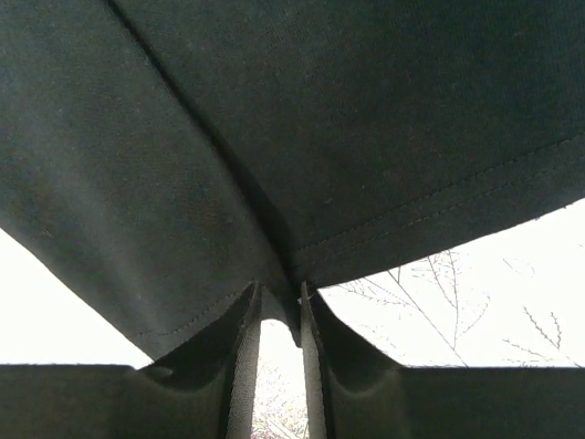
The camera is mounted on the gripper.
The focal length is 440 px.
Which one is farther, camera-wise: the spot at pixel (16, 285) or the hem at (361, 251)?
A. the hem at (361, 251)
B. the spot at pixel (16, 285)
B
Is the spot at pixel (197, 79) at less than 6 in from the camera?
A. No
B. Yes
B
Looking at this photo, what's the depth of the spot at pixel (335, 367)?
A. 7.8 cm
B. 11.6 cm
A
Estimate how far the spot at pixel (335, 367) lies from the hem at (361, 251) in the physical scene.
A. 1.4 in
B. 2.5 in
B
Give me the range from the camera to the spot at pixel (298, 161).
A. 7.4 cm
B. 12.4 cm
B
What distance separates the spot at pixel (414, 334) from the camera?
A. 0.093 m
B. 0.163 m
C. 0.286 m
B
